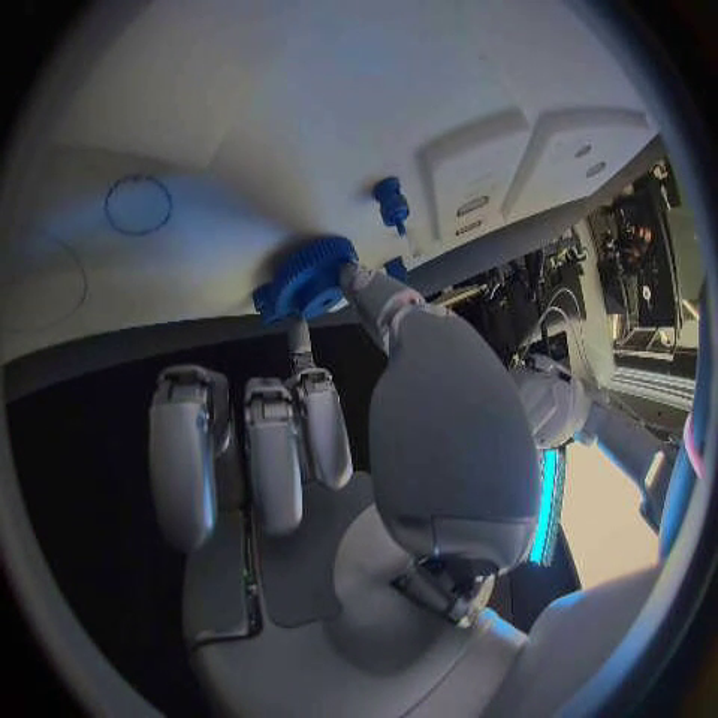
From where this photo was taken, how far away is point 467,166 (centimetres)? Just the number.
7.1
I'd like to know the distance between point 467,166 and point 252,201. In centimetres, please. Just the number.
9.8
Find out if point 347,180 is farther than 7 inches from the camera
no
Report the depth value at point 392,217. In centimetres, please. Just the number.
8.5
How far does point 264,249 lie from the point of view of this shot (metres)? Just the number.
0.096
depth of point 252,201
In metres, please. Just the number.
0.063
